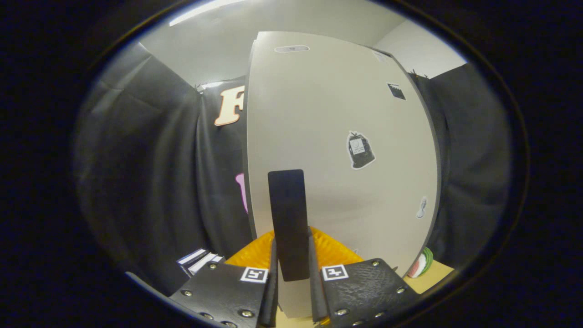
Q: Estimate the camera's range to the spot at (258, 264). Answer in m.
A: 0.077 meters.
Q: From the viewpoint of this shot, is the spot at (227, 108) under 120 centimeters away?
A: Yes.
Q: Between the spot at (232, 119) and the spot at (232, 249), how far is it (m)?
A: 0.899 meters.
